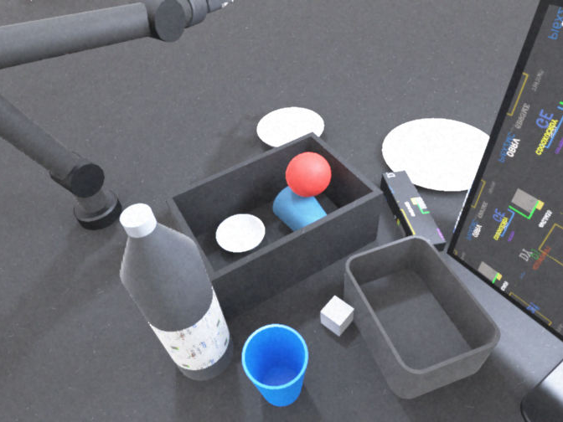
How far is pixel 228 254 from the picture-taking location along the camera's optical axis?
73.0 centimetres

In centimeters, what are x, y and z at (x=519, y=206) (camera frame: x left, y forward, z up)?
(-26.9, 46.8, 0.5)

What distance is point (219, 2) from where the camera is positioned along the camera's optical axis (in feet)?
2.59

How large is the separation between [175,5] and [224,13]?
0.91 metres

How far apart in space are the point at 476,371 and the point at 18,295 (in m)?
0.75

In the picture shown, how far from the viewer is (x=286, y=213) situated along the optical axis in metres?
0.71

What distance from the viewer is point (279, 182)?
2.595ft

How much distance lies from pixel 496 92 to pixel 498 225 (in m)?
0.64

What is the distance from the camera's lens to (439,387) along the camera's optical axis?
21.81 inches

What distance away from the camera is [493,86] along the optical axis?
3.369ft

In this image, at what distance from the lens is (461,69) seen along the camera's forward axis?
43.10 inches

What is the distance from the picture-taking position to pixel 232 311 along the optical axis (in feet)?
2.08

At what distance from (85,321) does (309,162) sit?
1.494 ft

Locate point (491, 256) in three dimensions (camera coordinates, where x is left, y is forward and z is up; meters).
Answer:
(-0.274, 0.542, -0.060)

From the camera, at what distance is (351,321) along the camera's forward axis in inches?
24.69

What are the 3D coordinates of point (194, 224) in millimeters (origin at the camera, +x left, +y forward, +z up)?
(161, 741, -26)

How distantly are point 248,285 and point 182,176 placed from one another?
1.246ft

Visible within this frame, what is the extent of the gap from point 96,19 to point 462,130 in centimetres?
74.6
